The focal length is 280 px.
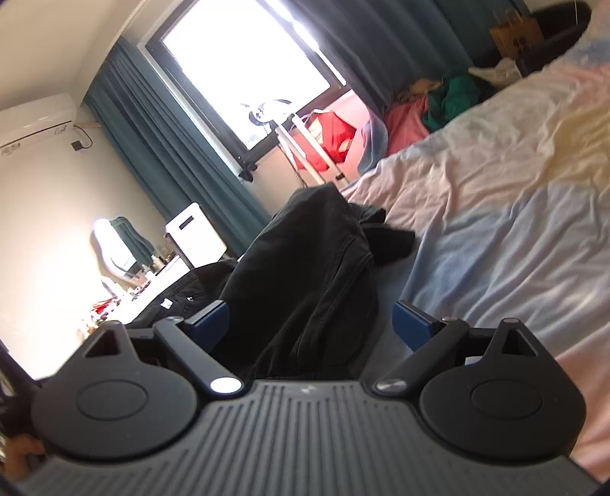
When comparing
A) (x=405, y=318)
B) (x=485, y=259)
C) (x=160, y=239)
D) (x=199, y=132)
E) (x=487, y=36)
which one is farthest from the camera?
(x=160, y=239)

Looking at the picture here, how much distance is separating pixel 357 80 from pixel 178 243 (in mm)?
1275

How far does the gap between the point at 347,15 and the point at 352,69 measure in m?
0.393

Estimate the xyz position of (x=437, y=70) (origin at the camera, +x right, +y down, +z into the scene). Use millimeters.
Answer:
(734, -979, 1345)

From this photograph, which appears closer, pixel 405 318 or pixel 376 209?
pixel 405 318

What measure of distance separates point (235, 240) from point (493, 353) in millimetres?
2186

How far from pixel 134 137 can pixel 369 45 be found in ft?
6.459

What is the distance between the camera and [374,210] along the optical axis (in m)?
0.484

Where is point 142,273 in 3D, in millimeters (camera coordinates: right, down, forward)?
(-1242, 261, 1815)

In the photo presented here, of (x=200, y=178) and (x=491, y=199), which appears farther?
(x=200, y=178)

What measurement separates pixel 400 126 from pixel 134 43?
2194 millimetres

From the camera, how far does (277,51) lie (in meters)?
1.657

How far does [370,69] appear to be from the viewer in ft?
4.339

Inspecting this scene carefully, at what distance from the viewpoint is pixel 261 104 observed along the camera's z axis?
45.64 inches

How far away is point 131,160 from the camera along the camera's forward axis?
6.705 feet

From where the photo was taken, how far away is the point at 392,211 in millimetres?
523

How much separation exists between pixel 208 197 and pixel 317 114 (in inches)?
44.30

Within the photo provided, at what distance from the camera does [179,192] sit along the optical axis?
7.046 feet

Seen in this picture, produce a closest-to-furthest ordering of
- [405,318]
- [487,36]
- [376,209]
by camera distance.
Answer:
[405,318], [376,209], [487,36]

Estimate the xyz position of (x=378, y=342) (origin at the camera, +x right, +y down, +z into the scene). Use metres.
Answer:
(0.072, 0.112, 0.285)

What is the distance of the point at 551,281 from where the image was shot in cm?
19.0

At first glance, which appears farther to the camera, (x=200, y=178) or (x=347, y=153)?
(x=200, y=178)

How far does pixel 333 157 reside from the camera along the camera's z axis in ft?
4.733
